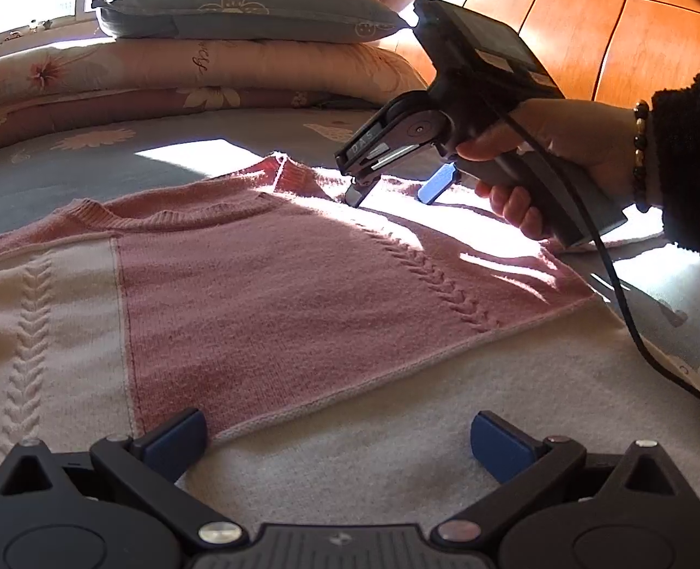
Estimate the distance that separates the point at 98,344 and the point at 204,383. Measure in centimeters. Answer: 6.4
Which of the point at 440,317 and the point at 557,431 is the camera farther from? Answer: point at 440,317
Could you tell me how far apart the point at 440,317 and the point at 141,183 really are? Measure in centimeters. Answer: 32.7
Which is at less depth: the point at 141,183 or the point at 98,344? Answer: point at 98,344
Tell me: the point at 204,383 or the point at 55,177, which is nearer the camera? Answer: point at 204,383
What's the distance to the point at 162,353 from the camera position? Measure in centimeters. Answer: 17.1
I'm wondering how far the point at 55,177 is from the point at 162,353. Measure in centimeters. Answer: 37.8
